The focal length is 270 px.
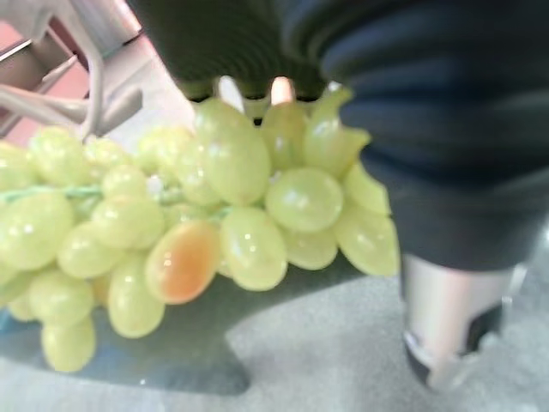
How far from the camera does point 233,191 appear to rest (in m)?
0.091

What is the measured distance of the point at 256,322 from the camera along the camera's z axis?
5.63 inches

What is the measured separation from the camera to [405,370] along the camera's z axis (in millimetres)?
107

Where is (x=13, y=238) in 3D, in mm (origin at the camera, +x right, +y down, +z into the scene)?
(-100, 5, 99)

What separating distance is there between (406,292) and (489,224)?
2.7 centimetres

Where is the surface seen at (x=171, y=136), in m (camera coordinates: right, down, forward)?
(-0.049, -0.040, 0.121)

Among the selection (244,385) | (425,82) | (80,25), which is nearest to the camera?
(425,82)

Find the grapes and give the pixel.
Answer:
[232,206]

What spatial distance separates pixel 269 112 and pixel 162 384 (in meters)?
0.148

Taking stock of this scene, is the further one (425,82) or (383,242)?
(383,242)

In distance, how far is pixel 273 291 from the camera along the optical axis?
0.489ft

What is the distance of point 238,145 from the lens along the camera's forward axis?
8.6cm

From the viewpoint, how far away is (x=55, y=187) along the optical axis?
0.403ft

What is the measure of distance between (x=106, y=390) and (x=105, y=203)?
4.76 inches

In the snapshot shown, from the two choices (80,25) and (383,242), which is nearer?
(383,242)

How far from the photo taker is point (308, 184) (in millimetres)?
88

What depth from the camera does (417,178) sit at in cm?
5.2

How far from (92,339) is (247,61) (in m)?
0.128
